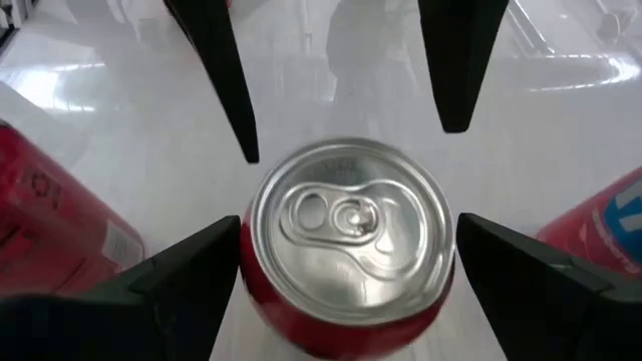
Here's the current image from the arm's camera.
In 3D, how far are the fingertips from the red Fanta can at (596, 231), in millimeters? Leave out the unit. 141
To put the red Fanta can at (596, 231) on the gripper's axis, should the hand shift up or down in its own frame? down
